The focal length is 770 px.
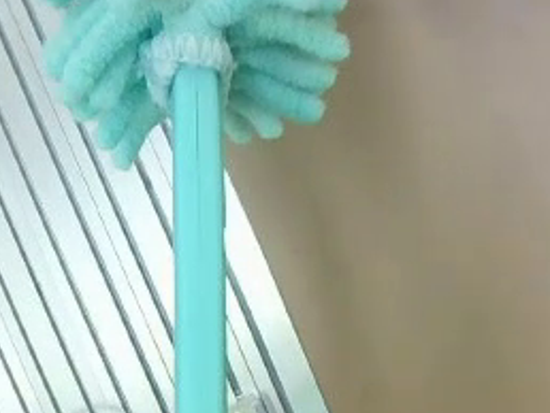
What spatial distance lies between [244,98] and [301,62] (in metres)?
0.02

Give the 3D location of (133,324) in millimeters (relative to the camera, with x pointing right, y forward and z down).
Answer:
(-102, 547, 86)

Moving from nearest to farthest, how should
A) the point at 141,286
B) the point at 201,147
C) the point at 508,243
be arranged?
the point at 201,147 < the point at 508,243 < the point at 141,286

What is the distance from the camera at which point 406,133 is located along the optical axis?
13.70 inches

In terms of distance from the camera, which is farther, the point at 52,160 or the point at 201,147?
the point at 52,160

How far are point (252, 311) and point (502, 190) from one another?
22.7 cm

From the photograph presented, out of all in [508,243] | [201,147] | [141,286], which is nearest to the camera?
[201,147]

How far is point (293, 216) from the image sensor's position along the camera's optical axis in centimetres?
36.5

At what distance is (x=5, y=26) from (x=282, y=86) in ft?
1.47

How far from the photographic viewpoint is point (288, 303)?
37.0cm

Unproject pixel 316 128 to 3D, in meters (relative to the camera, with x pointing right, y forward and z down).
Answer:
(0.020, 0.358, -0.036)

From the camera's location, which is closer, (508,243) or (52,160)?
(508,243)

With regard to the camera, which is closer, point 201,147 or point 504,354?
point 201,147

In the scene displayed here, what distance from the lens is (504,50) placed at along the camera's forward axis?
33.2 cm

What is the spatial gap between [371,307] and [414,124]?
8.7 cm

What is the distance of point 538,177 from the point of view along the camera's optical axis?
1.095 feet

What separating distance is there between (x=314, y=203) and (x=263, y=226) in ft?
0.09

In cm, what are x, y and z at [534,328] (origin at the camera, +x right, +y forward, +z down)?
(12.1, 33.9, 5.4)

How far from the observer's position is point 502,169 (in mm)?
338

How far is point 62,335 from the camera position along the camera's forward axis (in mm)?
564

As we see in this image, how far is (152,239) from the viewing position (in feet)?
1.76

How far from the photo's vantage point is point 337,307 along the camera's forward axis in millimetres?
363

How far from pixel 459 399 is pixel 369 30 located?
176mm
